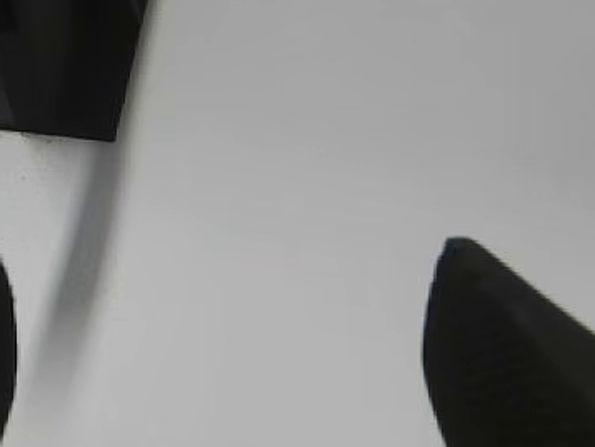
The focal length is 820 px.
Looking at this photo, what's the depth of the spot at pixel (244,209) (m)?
0.401 m.
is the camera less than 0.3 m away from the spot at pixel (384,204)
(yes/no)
No.
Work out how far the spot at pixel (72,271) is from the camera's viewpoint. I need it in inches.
Roughly 14.8 in from the viewpoint.
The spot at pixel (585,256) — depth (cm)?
41.5 cm or so.
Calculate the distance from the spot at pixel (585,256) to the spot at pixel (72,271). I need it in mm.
They're about 246 mm apart.
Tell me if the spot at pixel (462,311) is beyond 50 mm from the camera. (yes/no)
Yes.
